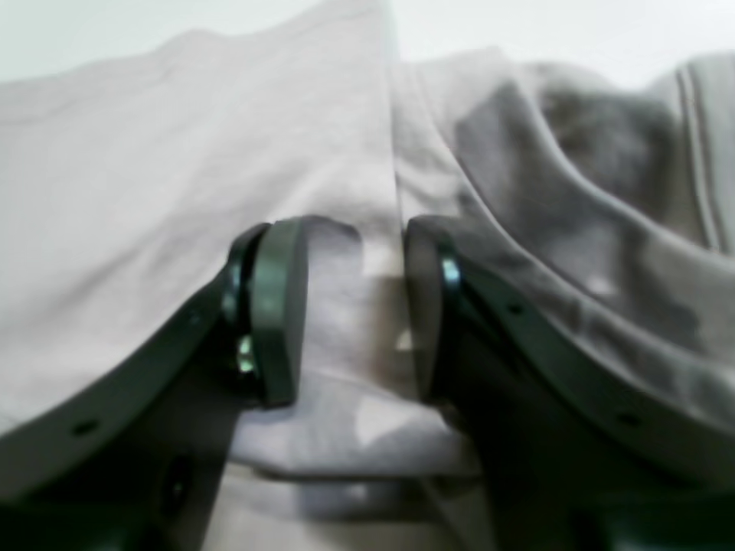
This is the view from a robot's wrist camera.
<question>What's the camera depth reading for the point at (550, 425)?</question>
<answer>About 2.4 in.</answer>
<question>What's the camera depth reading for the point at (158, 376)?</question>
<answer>About 2.5 in.</answer>
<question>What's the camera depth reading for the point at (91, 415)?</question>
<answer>About 2.2 in.</answer>
